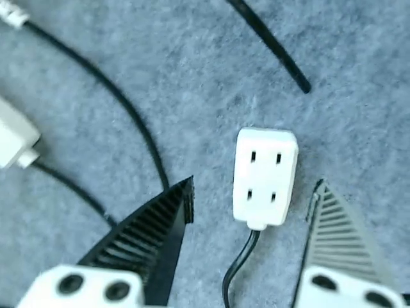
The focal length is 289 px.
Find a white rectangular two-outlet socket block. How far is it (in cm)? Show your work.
Position in the image: (266, 175)
Opposite edges: (259, 230), (269, 129)
Span in the image = √((269 - 259)² + (230 - 129)²) = 101 px
True span ≈ 5.8 cm
Distance = focal length × true span / span in the image = 289 × 5.8 / 101 = 16.6 cm
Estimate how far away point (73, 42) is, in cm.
15.5
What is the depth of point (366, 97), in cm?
14.2
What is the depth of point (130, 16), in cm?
14.6
